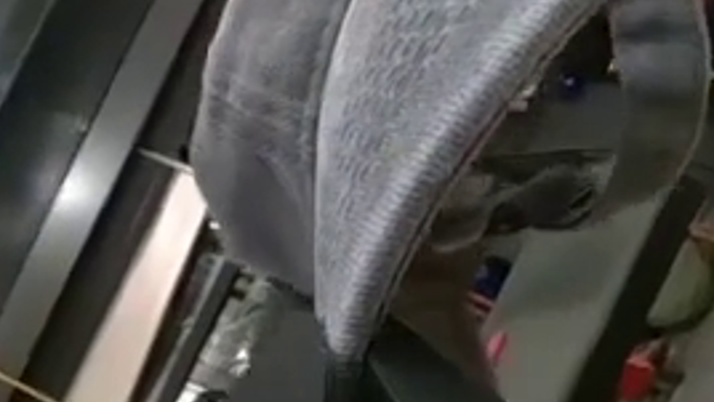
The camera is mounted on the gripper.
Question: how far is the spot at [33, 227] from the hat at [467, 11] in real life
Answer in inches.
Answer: approx. 136.0 in

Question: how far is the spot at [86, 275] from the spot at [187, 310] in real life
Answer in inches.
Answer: approx. 17.6 in

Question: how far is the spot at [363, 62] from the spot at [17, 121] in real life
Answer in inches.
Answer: approx. 136.2 in

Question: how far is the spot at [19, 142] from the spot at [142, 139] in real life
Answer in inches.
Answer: approx. 18.9 in

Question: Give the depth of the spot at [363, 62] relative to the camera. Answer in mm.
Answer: approx. 106 mm

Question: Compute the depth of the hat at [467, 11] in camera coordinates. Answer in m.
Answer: approx. 0.098 m

